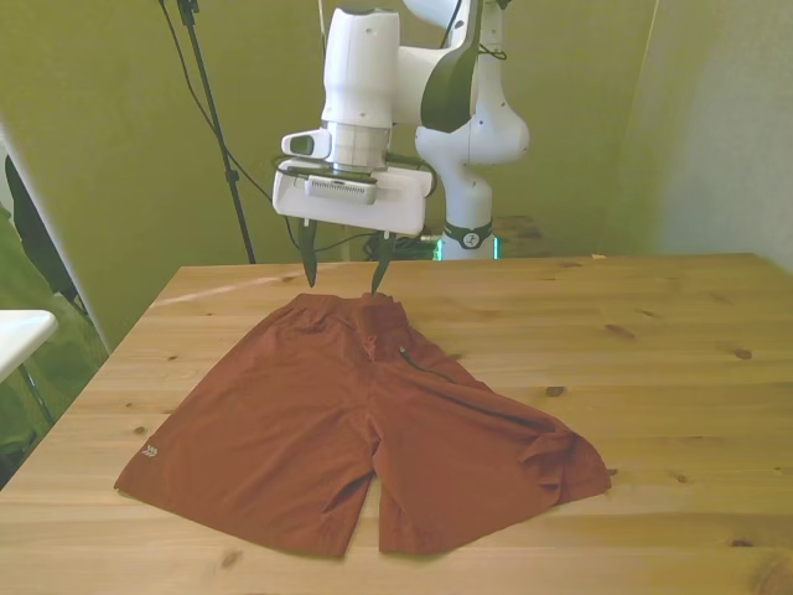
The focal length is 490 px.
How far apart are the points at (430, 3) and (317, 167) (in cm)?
32.5
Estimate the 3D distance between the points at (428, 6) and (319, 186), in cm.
33.5
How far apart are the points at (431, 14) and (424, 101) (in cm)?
21.4
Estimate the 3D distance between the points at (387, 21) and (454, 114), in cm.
13.3
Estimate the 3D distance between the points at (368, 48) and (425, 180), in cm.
16.3
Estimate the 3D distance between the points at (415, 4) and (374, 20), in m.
0.247
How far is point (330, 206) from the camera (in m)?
0.628
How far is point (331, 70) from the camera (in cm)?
55.0
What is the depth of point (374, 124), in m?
0.570
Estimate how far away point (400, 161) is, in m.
0.608
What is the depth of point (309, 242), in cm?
65.8
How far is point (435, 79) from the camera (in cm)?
59.4
